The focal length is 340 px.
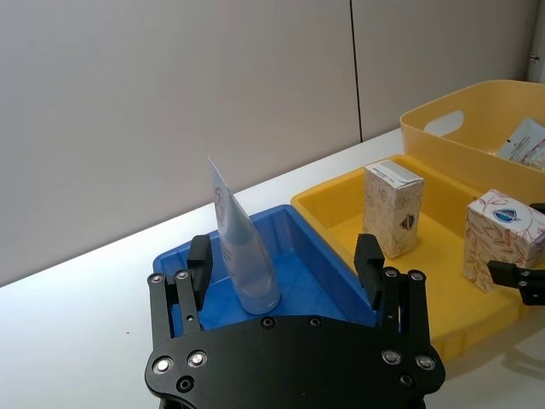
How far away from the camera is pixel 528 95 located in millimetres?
462

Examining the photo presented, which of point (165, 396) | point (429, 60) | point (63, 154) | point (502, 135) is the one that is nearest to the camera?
point (165, 396)

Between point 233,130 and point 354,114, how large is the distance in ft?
0.849

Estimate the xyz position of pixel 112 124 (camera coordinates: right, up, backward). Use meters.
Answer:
(-0.206, 0.104, -0.431)

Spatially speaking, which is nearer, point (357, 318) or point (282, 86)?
point (357, 318)

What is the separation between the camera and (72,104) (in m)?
0.398

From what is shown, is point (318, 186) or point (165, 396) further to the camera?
point (318, 186)

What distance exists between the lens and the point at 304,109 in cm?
57.8

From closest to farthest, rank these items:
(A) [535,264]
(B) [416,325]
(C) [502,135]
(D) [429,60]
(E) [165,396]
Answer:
(E) [165,396] → (B) [416,325] → (A) [535,264] → (C) [502,135] → (D) [429,60]

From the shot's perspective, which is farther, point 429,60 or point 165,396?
point 429,60

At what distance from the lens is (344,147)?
67.7 cm

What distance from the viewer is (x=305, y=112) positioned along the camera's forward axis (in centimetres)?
58.4

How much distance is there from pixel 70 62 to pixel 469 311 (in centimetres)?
46.5

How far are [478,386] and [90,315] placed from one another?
0.400m

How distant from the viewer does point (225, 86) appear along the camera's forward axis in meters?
0.483

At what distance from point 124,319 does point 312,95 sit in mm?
440

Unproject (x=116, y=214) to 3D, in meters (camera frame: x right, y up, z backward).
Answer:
(-0.230, -0.013, -0.492)

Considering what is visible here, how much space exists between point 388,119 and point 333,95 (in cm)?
16.6

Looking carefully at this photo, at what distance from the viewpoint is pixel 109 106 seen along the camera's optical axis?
0.419 m

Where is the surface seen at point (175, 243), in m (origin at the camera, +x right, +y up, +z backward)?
(-0.139, -0.054, -0.484)

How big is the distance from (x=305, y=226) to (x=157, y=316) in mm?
228

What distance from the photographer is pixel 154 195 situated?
1.671 feet

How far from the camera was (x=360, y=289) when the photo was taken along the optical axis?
268 millimetres
